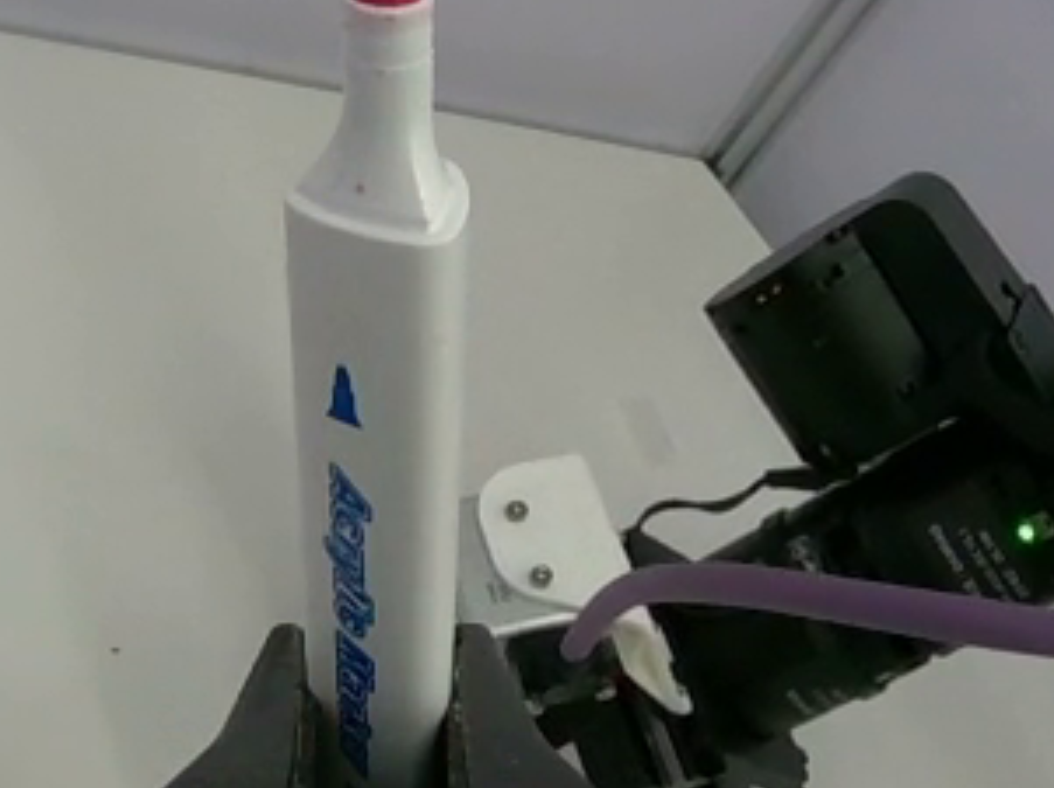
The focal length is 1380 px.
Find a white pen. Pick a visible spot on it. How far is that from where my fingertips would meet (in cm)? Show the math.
Where the fingertips would meet: pixel (383, 657), depth ≈ 14.9 cm
White pen: pixel (372, 516), depth ≈ 10.0 cm
Forward = object depth - fingertip depth = 10.0 - 14.9 = -4.9 cm
Right of the fingertips ≈ 0.0 cm
Down from the fingertips ≈ -1.6 cm
Distance = sqrt(forward^2 + right^2 + down^2) = sqrt((-4.9)^2 + 0.0^2 + (-1.6)^2) = 5.2 cm
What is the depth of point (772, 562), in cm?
38.3
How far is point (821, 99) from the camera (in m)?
0.961
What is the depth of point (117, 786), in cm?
42.0
